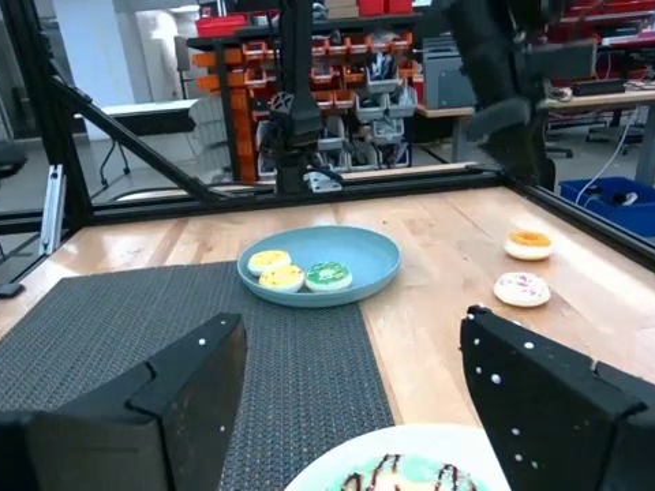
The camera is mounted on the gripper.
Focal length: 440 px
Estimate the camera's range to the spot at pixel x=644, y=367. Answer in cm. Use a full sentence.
Measured from the camera, the spot at pixel x=644, y=367 is 32.5 cm away.
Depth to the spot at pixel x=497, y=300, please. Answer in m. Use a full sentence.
The spot at pixel x=497, y=300 sits 0.424 m from the camera.
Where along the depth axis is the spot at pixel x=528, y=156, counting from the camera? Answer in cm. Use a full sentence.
The z-distance from the camera to the spot at pixel x=528, y=156 is 43.5 cm.
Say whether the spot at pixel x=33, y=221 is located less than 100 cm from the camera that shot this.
yes
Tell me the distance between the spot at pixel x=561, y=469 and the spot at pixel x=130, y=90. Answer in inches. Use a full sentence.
The Euclidean distance from the spot at pixel x=561, y=469 to the spot at pixel x=130, y=90 measures 189.9 in.
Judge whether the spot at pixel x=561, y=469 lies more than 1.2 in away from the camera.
yes
